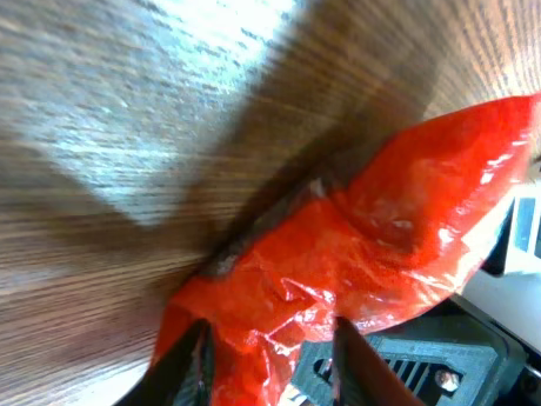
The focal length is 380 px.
The range from the camera to the spot at (339,227) is 9.4 cm.
Straight-line distance, the spot at (315,128) to the spot at (339,227): 2.5 cm.
The distance from the camera to the spot at (164,232) comes out to 8.6 cm.
The spot at (234,212) lies at a distance from the spot at (164,232) of about 2.0 cm.
The estimated distance from the spot at (73,335) to the spot at (295,138) is 7.5 cm.
From the viewpoint of this photo, the spot at (315,128) is 9.2 cm away.
Along the camera's viewing axis, the spot at (295,138) is 8.9 cm out.
